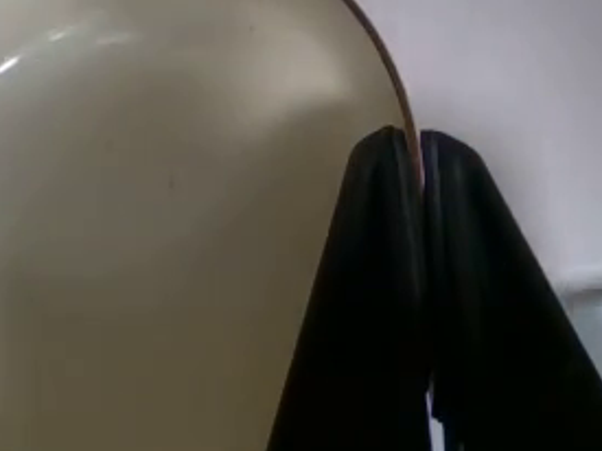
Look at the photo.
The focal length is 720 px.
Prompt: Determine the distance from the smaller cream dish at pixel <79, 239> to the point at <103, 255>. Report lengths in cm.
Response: 0.7 centimeters.

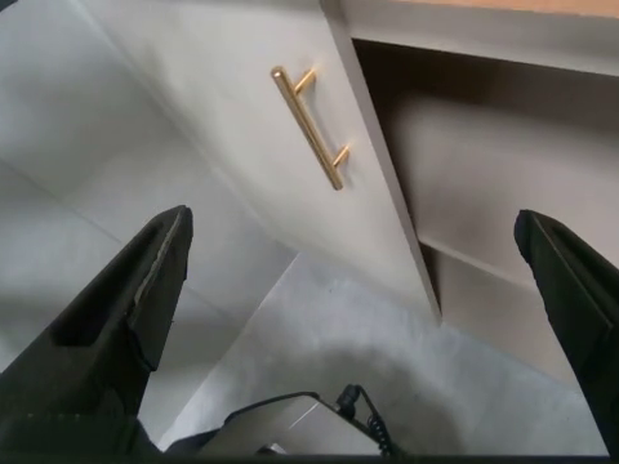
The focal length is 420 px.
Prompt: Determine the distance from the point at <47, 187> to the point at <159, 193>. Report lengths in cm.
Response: 16.3 centimeters.

